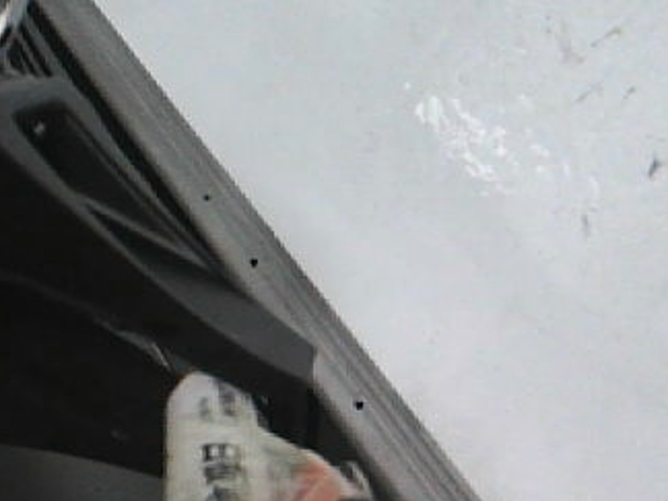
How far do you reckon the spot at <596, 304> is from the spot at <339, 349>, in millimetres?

roughly 78 mm

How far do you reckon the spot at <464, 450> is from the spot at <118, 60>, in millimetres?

roughly 207 mm

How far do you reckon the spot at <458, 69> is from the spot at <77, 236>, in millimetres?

roughly 166 mm

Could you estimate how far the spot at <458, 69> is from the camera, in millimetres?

roughly 292 mm

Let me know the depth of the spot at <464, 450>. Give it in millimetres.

roughly 270 mm

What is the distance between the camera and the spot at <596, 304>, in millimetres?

roughly 256 mm

